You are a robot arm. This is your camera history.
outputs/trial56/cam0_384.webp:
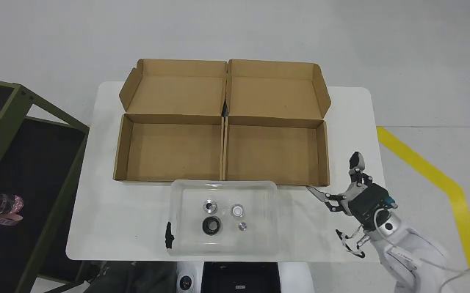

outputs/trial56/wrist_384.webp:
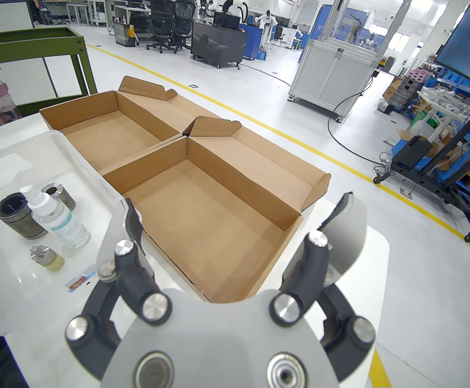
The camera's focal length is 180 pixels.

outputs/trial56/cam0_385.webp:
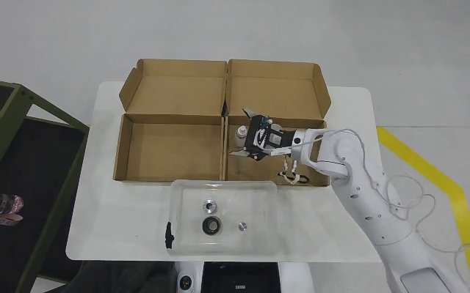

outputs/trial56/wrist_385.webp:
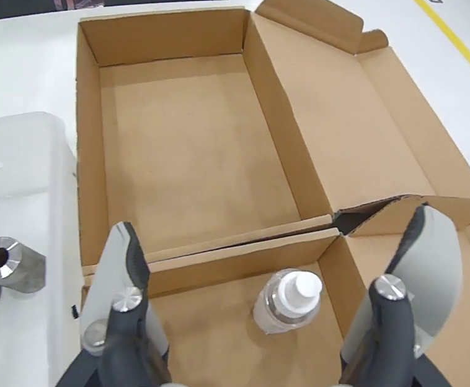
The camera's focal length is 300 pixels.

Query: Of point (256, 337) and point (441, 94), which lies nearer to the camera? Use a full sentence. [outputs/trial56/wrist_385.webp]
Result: Comparing point (256, 337) and point (441, 94), the smaller distance from the camera belongs to point (256, 337).
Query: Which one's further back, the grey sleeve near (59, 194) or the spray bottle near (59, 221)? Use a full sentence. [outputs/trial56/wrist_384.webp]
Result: Comparing how far the grey sleeve near (59, 194) and the spray bottle near (59, 221) are from the camera, the farther is the grey sleeve.
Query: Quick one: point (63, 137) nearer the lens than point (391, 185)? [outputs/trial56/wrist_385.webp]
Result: yes
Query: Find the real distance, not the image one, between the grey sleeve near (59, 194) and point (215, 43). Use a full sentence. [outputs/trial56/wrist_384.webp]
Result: The estimated distance from point (215, 43) to the grey sleeve near (59, 194) is 12 feet.
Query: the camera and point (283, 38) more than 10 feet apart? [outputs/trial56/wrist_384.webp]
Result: yes
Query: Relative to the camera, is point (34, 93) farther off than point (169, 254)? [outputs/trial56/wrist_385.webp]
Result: yes
